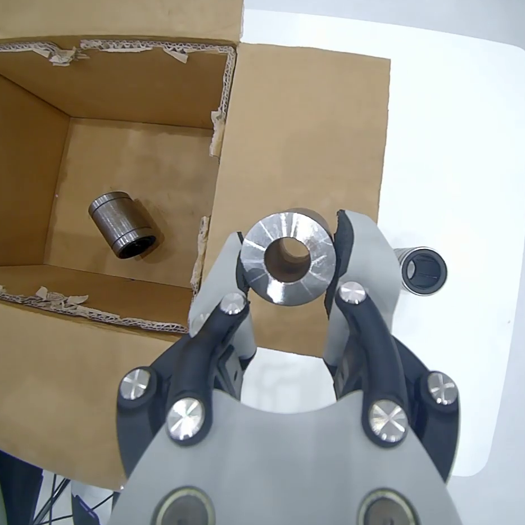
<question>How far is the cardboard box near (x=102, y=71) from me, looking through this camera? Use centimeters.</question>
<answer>Roughly 25.6 centimeters from the viewpoint.</answer>
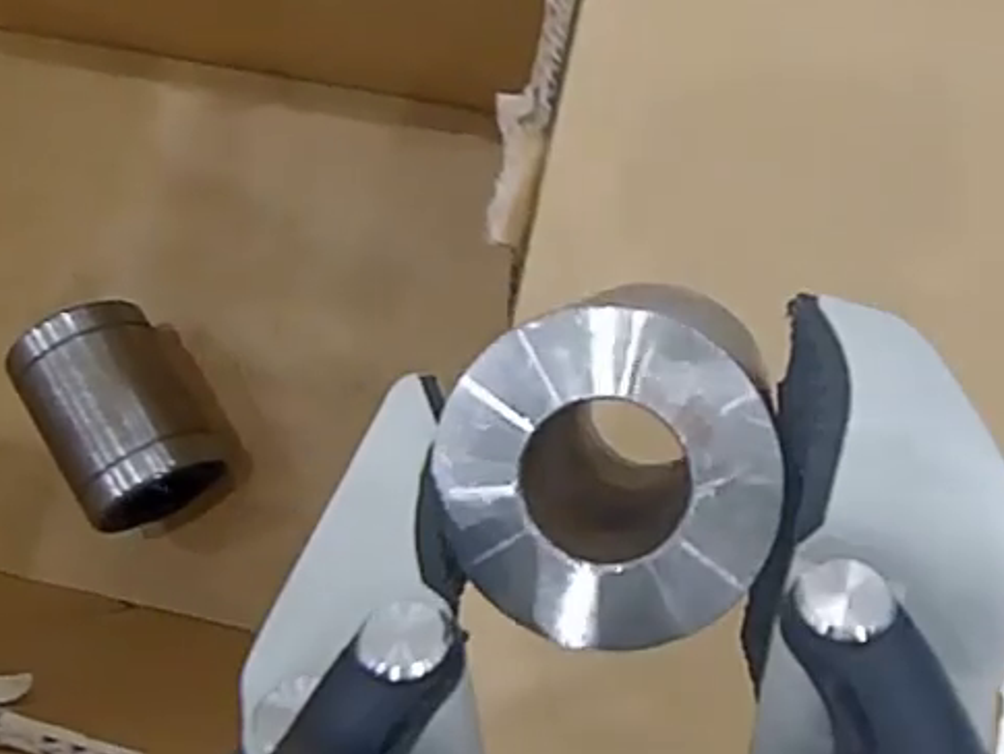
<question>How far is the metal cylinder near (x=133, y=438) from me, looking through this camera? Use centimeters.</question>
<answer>Roughly 33.6 centimeters from the viewpoint.</answer>
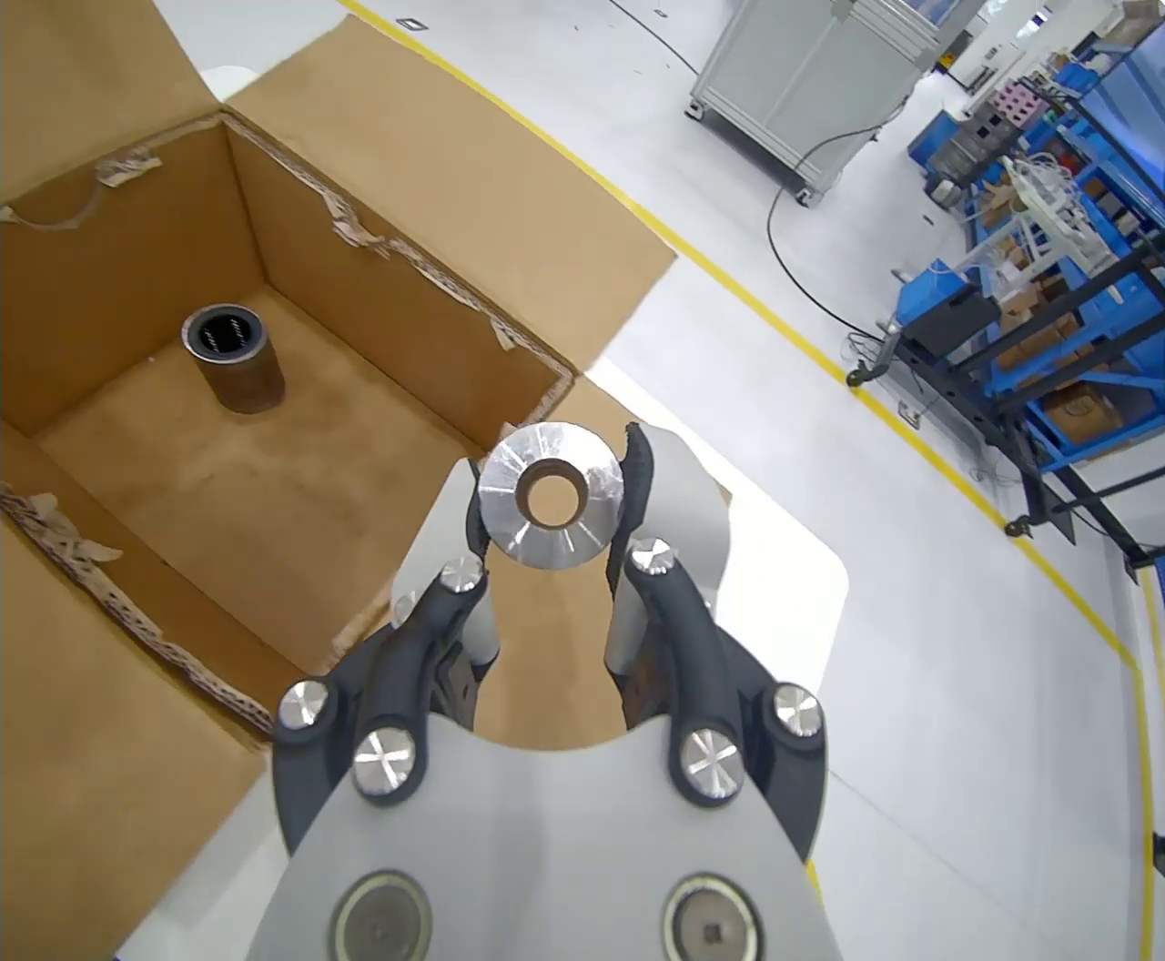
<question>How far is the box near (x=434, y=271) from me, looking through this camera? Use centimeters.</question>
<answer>Roughly 26.9 centimeters from the viewpoint.</answer>
